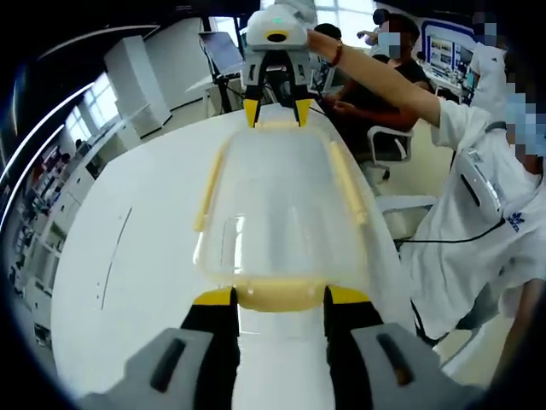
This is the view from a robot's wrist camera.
From this vantage point, how far off is the spot at pixel <376, 121>? Answer in a sentence.
Answer: I'd say 70.0 centimeters.
Based on this photo, what's the distance between the spot at pixel <341, 294> and the spot at pixel <345, 225>? Answer in a sentence.
Answer: They're about 12.9 centimeters apart.
What's the distance between the spot at pixel <376, 121> and the spot at pixel <241, 299>? Tell me briefly.
Answer: ~89.8 centimeters
need distance the spot at pixel <295, 214> to the spot at pixel <206, 164>
Tell me briefly.
Answer: Looks like 29.6 centimeters.
